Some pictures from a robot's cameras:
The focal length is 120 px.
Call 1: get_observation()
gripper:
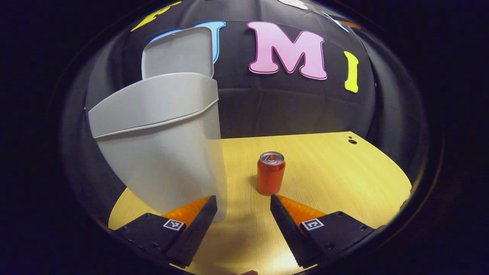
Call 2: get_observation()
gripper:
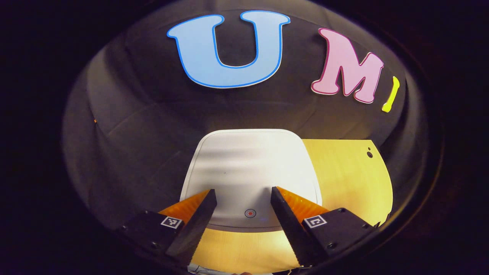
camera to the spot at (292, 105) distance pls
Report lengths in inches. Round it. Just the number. 16
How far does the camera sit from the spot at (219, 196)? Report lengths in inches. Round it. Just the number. 7
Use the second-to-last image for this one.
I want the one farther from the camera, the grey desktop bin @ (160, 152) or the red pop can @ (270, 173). red pop can
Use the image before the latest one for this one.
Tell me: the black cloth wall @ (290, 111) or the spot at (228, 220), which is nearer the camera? spot at (228, 220)
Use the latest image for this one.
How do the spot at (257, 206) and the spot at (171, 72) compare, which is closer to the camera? spot at (257, 206)
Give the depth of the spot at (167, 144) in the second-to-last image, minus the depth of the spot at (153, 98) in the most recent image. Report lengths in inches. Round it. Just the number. -10
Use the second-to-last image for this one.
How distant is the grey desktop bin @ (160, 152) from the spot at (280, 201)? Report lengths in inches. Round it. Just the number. 6
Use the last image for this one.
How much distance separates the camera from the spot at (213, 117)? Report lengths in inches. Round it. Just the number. 19
